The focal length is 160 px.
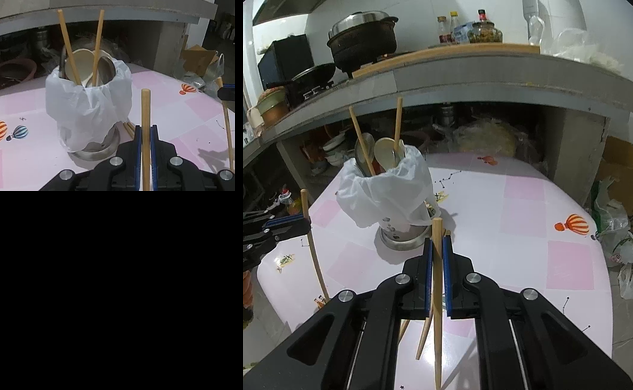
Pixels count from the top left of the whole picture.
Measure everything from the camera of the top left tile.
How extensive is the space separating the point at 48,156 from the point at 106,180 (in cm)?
27.6

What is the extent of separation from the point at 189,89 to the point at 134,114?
23.3cm

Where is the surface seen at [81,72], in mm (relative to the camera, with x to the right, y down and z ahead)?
(-62, -38, 266)

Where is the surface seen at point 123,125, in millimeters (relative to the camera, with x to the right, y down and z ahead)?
(13, 69, 373)

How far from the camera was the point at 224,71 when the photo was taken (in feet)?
6.302

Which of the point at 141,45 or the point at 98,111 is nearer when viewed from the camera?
the point at 98,111

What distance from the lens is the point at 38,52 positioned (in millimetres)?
723

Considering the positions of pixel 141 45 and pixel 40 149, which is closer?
pixel 40 149

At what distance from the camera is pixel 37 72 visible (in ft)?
1.958

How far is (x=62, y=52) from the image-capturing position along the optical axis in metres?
0.214

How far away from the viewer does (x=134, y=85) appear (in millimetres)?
505

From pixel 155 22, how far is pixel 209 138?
0.449m

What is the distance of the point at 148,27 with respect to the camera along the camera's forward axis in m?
0.598

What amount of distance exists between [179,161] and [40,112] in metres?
0.387

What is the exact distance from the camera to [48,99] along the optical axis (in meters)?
0.211

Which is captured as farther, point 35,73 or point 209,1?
point 209,1

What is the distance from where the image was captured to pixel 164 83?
1.732 ft
